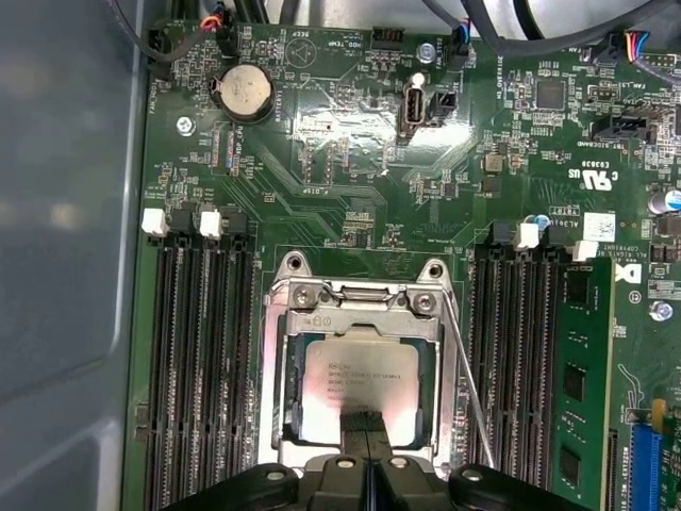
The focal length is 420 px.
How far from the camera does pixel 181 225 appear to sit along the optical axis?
0.488ft

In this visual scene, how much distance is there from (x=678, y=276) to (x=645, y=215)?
2.8 cm

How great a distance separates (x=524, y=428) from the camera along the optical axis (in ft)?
0.538

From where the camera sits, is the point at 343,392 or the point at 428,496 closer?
the point at 428,496

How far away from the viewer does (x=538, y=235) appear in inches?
6.13

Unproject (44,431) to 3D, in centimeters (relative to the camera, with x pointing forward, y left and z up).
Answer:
(12.1, 8.6, -5.0)

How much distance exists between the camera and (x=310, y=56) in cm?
16.9

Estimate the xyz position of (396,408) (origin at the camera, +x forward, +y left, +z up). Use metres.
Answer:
(0.158, -0.022, -0.056)

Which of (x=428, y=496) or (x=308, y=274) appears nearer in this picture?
(x=428, y=496)

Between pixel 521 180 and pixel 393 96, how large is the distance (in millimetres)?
62

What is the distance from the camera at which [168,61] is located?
0.506 feet

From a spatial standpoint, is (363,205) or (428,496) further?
(363,205)

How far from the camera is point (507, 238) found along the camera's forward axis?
15.0 centimetres

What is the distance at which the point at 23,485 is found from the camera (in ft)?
0.383

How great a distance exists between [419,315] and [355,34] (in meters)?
0.115

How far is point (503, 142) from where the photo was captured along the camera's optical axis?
0.169 metres

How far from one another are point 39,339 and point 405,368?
118mm

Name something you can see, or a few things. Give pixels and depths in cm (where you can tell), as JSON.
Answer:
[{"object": "cpu", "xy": [356, 373], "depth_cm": 15.8}, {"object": "lever wire", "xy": [471, 391]}]
